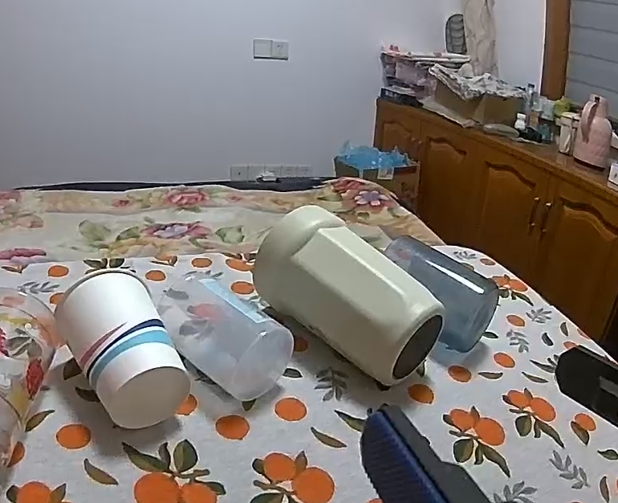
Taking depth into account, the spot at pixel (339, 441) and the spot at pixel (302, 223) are 16.3 cm apart.
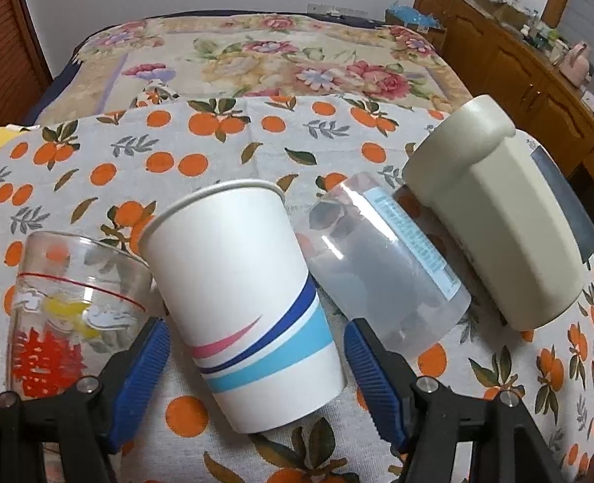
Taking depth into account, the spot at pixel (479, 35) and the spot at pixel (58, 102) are 190.9 cm apart.
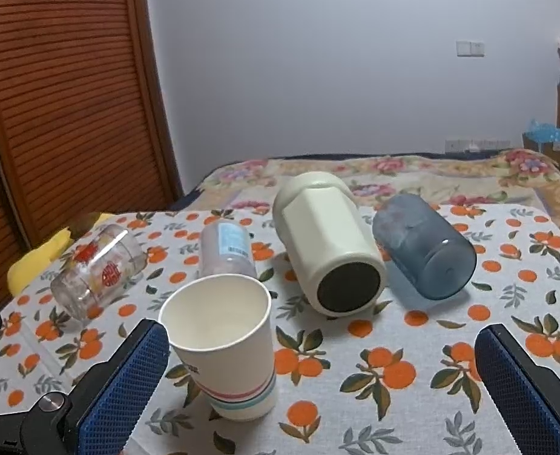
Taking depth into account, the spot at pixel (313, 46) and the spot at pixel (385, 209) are 194.3 cm apart.
